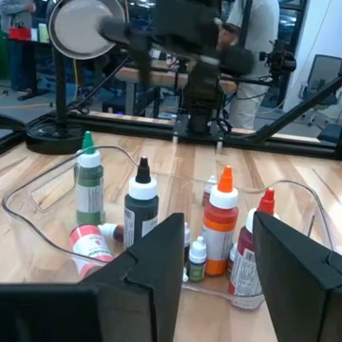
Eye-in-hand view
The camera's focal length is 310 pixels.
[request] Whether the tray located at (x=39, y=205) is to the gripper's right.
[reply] no
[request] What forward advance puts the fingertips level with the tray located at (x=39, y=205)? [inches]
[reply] Roughly 11.4 inches ahead of the tips.
